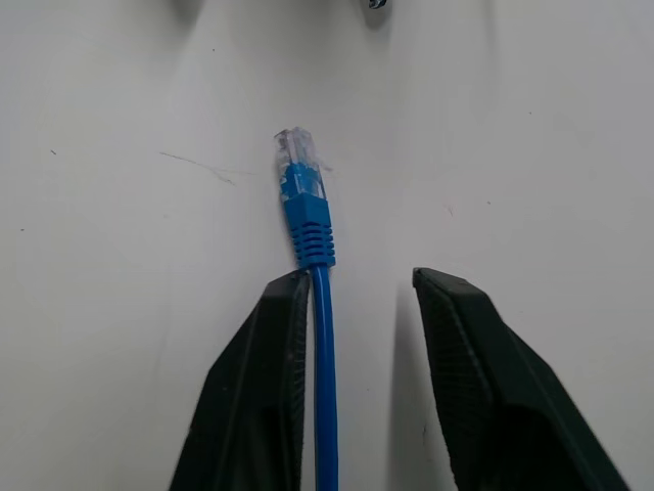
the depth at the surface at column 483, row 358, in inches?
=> 2.5 in
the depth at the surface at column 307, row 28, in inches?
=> 6.1 in
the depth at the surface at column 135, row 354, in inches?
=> 4.0 in
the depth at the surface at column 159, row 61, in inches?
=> 5.3 in
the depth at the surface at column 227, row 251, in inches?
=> 4.5 in
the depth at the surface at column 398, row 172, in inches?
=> 5.3 in
